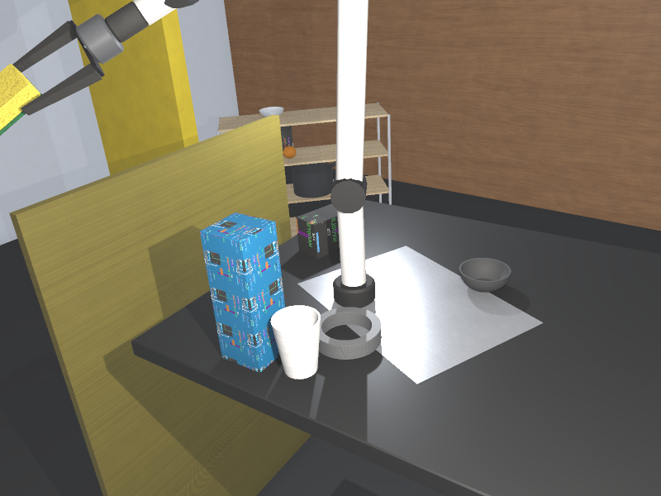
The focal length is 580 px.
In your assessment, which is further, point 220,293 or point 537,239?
point 537,239

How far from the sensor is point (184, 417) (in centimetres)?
138.0

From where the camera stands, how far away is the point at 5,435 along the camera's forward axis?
6.567 ft

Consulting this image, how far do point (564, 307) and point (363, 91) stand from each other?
18.26 inches

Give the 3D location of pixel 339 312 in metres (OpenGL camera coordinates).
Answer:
(0.014, -0.100, -0.910)

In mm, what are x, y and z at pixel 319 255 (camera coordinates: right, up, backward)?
(-22, -14, -1127)

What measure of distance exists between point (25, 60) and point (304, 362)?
0.63 m

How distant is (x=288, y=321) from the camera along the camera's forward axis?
32.45 inches

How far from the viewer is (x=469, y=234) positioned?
1.19 meters

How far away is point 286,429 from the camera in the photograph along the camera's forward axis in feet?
5.82

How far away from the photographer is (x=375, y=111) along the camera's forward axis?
270.1cm

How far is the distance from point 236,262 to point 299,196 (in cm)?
206.6

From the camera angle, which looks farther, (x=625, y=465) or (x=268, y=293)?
(x=268, y=293)

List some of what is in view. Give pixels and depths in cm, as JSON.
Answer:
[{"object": "box", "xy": [244, 287], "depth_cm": 76.6}, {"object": "bowl", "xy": [484, 274], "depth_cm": 101.8}]

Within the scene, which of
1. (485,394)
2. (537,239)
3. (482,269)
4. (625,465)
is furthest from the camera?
(537,239)

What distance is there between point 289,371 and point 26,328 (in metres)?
2.23

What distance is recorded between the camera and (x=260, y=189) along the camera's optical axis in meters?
1.44

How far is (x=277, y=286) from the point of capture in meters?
0.82
